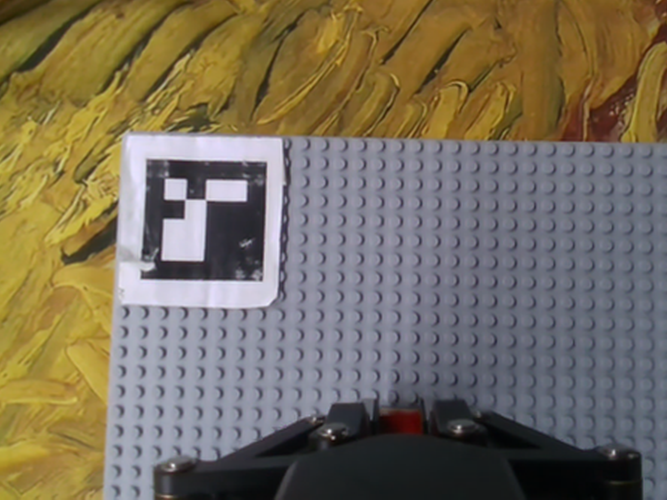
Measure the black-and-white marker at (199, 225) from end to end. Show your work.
Real size ≈ 7.1 cm
Edge pixels: (196, 307), (204, 135)
Size in pixels = √((204 - 196)² + (307 - 135)²) = 172 px
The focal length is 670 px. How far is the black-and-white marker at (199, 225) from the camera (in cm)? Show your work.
Depth = focal length · real size / size in pixels = 670 · 7.1 / 172 = 27.7 cm
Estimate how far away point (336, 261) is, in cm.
27.9
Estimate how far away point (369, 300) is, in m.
0.278
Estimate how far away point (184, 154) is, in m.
0.282
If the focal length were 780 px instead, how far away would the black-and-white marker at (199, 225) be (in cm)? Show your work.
Depth = focal length · real size / size in pixels = 780 · 7.1 / 172 = 32.2 cm
